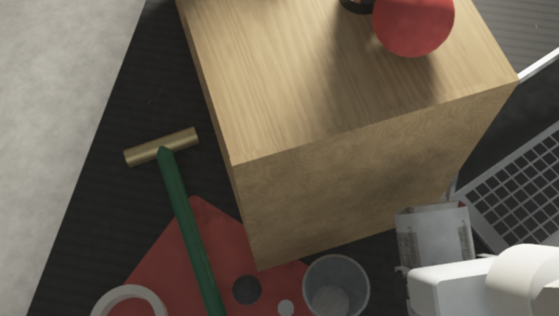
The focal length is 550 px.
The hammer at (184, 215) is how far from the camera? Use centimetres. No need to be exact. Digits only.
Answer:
77
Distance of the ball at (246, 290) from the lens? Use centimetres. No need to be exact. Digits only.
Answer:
71
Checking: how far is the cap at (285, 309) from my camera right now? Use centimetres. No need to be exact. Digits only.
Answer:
73
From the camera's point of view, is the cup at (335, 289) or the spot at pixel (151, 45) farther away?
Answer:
spot at pixel (151, 45)
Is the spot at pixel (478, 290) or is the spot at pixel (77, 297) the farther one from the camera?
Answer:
spot at pixel (77, 297)
